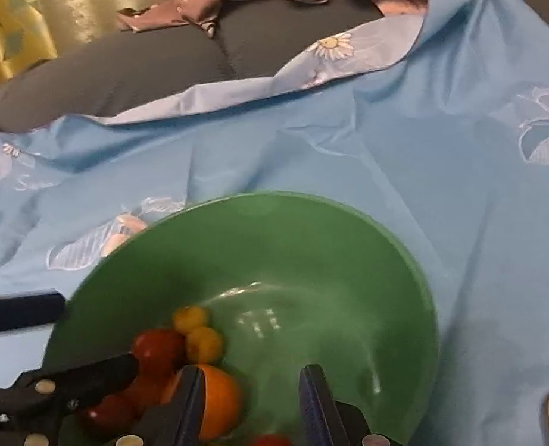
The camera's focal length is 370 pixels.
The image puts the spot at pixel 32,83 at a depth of 53.6 centimeters.
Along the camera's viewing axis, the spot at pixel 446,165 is 38.7 centimeters out.
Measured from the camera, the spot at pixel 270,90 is 52.9 centimeters away.
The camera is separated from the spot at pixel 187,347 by 22.6 centimeters.
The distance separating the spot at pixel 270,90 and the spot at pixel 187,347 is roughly 41.8 centimeters.
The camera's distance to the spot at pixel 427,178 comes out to 36.8 centimeters.
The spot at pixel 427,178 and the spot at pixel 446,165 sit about 4.4 centimeters from each other.
